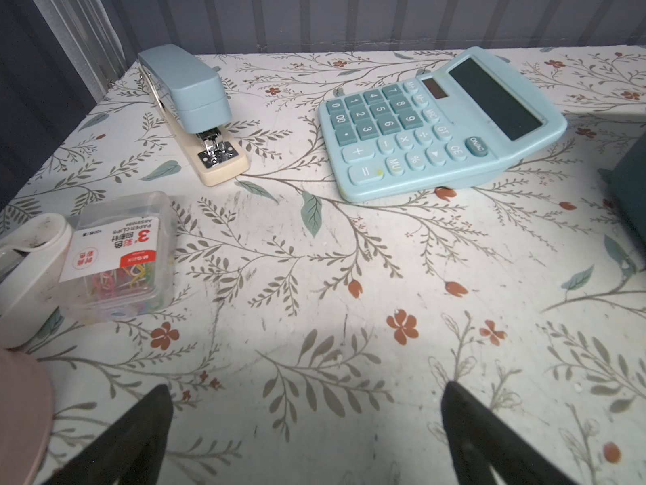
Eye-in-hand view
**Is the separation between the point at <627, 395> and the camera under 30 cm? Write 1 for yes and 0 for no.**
1

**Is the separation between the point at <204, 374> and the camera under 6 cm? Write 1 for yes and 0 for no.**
0

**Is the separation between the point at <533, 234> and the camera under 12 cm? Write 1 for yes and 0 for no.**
0

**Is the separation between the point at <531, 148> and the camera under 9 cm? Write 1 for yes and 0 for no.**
0

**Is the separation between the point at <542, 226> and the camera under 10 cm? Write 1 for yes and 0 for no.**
0

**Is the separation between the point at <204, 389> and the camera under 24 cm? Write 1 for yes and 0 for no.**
1

